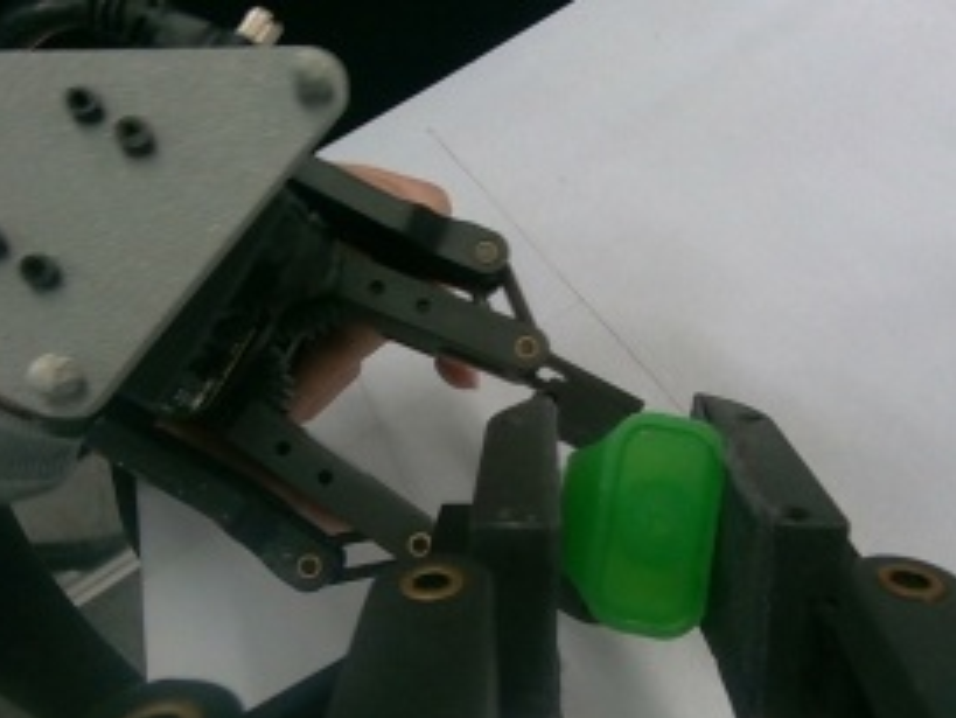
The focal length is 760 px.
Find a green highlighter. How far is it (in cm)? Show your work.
Location: (642, 492)
Edges: (623, 628), (653, 413)
Apparent size = sqrt((653 - 623)^2 + (628 - 413)^2) = 217 px
Real size: about 2.6 cm
Depth = focal length * real size / apparent size = 760 * 2.6 / 217 = 9.1 cm
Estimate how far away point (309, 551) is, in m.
0.157
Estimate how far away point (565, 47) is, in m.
0.429
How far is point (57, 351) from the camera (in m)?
0.114
